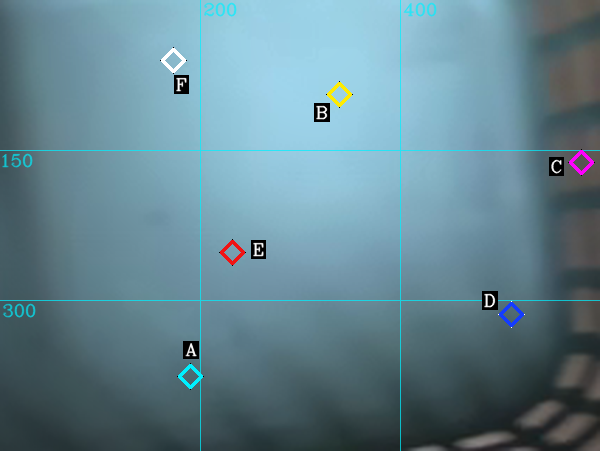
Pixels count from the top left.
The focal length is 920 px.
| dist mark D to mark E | 13 cm |
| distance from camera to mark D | 43 cm |
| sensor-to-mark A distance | 40 cm |
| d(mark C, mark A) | 19 cm |
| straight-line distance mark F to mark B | 8 cm |
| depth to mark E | 40 cm |
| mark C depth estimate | 40 cm |
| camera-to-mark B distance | 41 cm |
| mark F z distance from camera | 40 cm |
